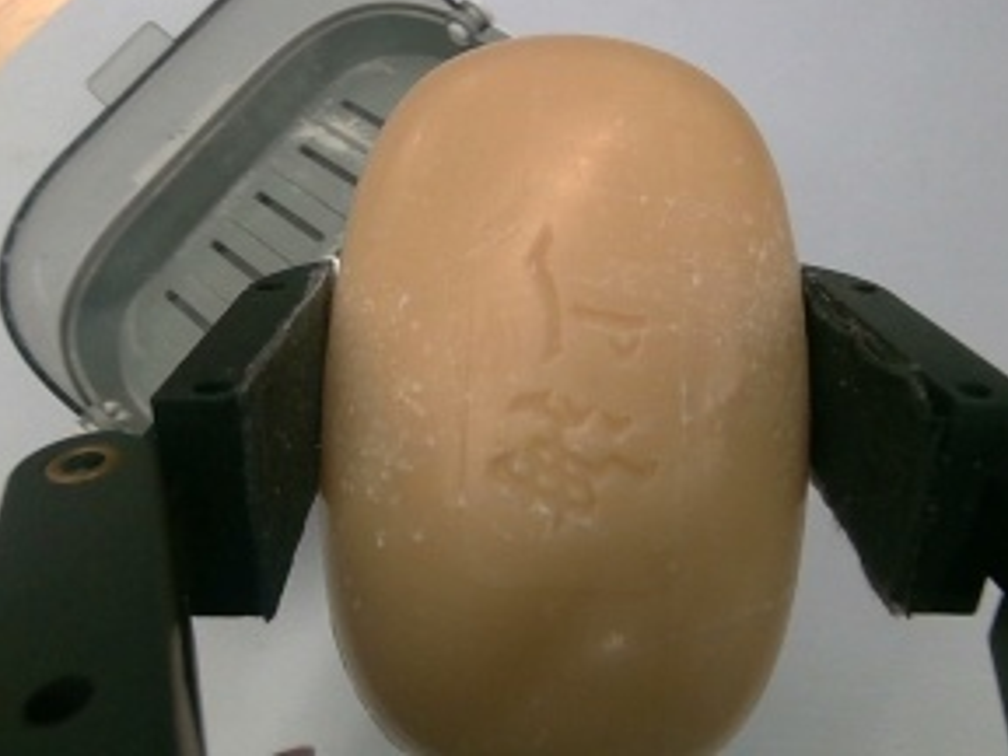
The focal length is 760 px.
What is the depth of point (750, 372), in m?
0.089
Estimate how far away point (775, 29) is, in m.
0.229
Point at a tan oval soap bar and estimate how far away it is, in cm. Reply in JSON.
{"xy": [568, 411], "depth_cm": 8.1}
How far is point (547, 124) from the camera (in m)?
0.093
